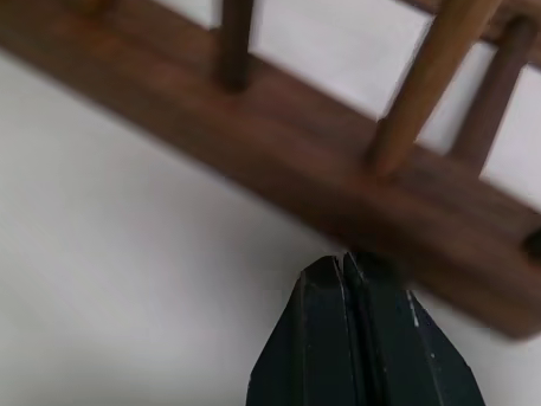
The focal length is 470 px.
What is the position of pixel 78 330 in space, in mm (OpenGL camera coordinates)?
(-37, -25, -90)

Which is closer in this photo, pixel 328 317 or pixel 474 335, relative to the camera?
pixel 328 317

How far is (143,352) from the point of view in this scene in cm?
8.9

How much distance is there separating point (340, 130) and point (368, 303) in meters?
0.042

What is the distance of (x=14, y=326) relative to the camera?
0.292ft

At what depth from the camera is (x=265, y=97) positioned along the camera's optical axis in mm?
102

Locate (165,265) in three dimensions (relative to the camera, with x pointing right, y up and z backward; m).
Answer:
(-0.022, -0.013, -0.099)

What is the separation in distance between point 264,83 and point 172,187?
31 millimetres

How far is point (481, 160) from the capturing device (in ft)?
0.362

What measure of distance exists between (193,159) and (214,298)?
1.38 inches

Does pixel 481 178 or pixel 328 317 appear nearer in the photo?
pixel 328 317

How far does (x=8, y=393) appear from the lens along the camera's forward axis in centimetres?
8.3

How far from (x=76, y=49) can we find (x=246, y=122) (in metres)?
0.042

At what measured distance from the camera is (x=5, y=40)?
0.119 meters

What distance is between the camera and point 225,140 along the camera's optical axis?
0.102m

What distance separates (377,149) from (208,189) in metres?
0.040

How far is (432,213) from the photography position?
9.2cm

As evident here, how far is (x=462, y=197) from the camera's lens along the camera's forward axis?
0.095 meters

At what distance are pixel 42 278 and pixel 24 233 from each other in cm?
1.1

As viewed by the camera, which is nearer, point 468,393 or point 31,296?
point 468,393

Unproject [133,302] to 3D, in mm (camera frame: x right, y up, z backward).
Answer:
(-27, -20, -94)
